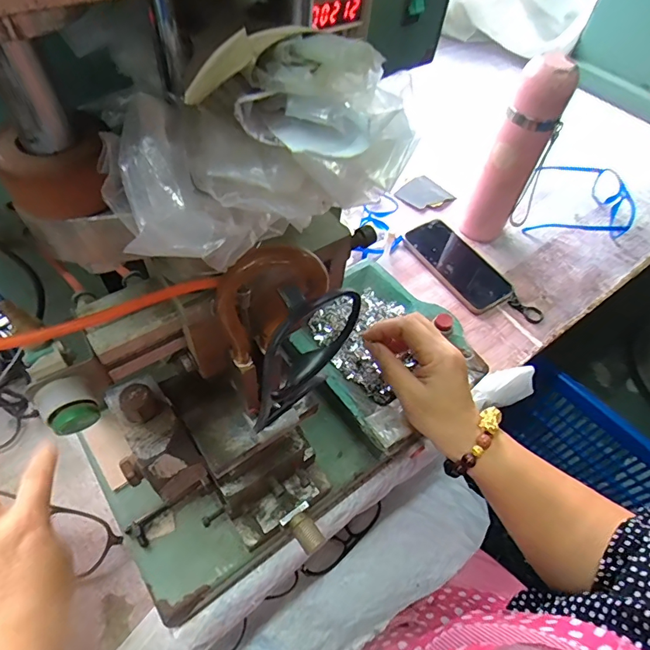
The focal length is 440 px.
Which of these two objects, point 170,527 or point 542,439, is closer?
point 170,527

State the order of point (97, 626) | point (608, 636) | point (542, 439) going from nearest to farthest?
point (608, 636), point (97, 626), point (542, 439)

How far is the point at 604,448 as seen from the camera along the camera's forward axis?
0.95 m

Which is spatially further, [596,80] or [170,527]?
[596,80]

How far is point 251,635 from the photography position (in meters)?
0.51

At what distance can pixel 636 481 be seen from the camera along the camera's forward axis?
0.92 meters

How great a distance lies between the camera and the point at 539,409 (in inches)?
40.73

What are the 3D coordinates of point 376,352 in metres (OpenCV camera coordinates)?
(0.047, 0.025, 0.403)

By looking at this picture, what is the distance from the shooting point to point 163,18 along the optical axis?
12.5cm

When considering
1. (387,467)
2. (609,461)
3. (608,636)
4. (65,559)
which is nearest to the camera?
(608,636)

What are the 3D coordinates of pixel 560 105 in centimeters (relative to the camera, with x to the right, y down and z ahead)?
(26.1, -24.3, 48.7)

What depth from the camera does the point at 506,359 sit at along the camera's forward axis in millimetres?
543

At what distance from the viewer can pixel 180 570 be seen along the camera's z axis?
1.143 feet

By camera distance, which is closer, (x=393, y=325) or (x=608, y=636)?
(x=608, y=636)

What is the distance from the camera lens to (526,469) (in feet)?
1.19

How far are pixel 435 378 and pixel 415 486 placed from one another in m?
0.34

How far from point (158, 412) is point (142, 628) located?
0.705 ft

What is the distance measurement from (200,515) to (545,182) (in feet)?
2.25

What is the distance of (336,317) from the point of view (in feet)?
1.56

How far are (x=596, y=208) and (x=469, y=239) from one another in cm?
25.5

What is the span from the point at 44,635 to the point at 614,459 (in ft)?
3.43

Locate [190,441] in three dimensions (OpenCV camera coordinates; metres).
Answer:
(-0.081, 0.070, 0.264)

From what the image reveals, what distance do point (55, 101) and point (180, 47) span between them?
0.127ft
